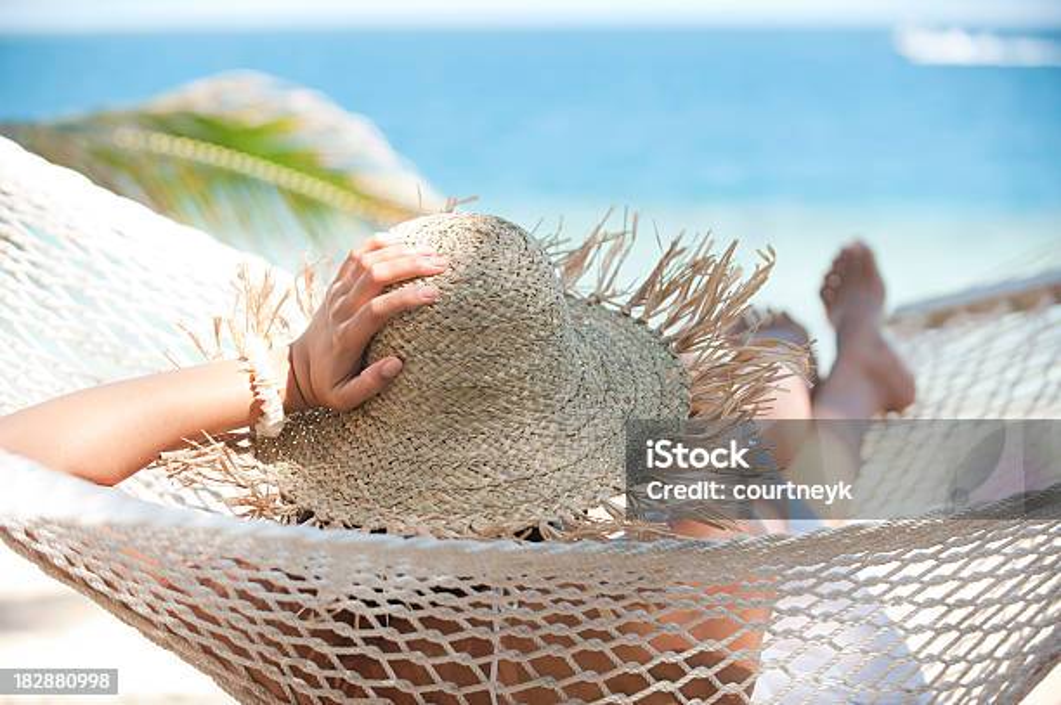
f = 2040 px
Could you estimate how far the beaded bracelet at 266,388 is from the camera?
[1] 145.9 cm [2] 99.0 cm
[1]
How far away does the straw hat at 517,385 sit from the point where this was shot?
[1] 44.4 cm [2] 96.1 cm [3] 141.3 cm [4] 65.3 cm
[3]
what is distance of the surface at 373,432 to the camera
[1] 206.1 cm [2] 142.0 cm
[2]
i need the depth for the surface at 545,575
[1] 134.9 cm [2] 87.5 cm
[1]
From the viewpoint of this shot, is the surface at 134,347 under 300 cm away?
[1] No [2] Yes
[2]
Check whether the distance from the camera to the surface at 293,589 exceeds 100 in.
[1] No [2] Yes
[1]
